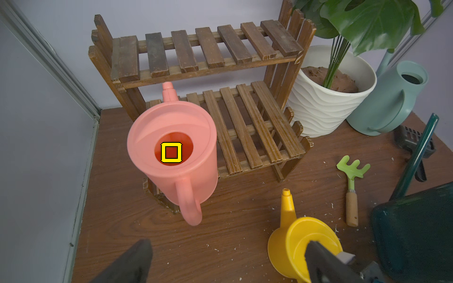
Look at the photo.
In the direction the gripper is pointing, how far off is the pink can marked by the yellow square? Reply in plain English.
104 mm in the pointing direction.
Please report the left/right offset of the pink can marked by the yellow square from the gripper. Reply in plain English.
Close to 64 mm to the left.
